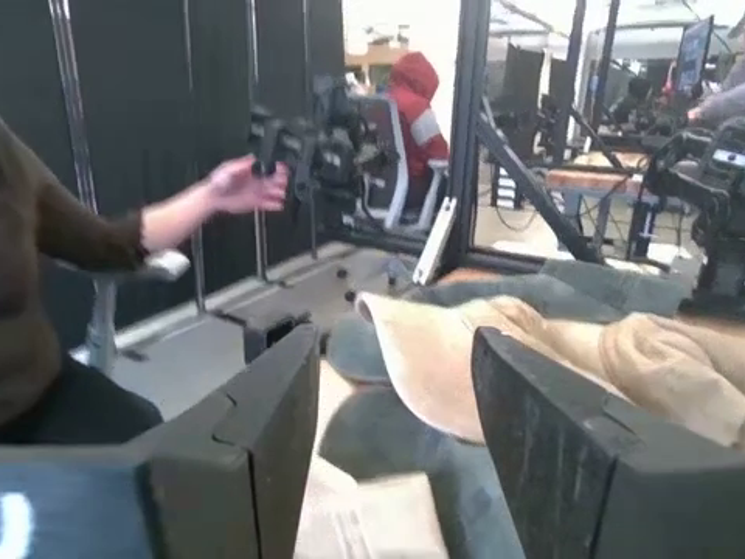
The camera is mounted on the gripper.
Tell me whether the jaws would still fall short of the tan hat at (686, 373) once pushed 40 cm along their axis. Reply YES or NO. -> NO
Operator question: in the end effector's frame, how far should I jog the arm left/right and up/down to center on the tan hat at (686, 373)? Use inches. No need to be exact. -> 9 in to the right, 5 in down
